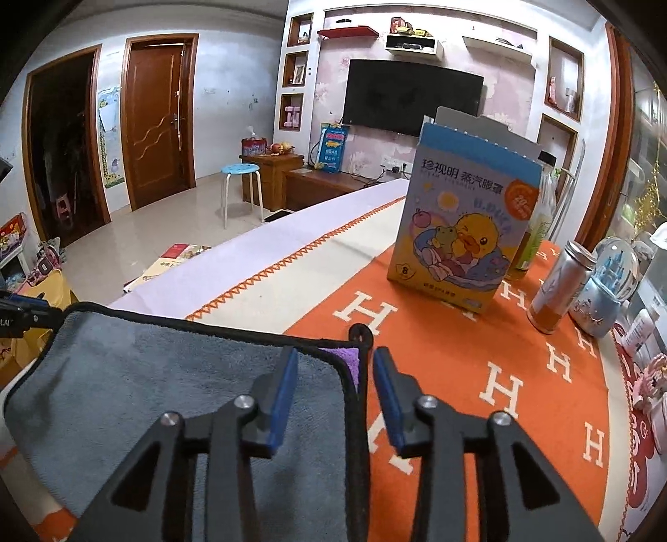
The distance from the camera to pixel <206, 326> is 19 cm.
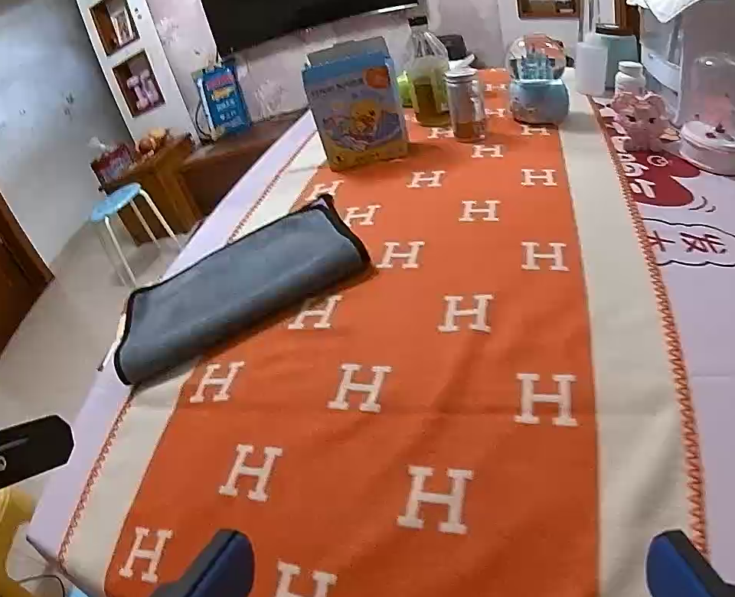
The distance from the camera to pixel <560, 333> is 36 cm.
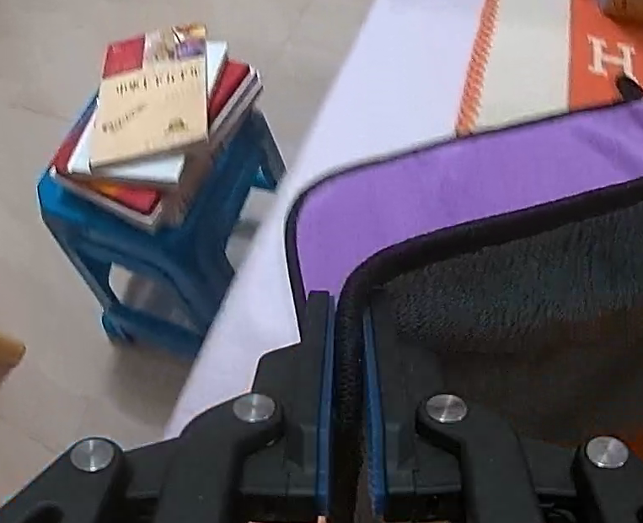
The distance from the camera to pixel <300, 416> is 8 cm.
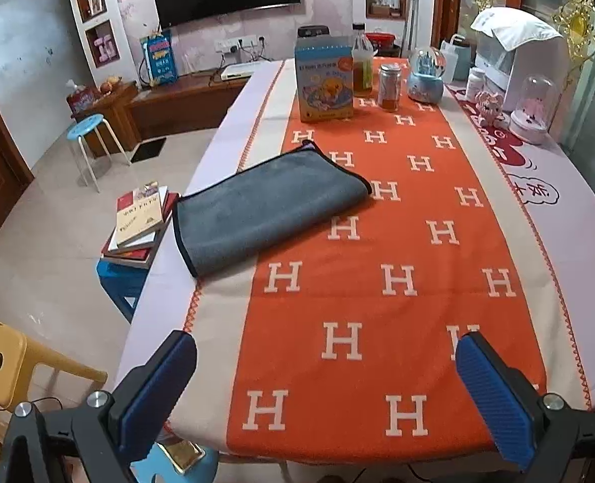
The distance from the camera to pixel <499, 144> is 58 cm.
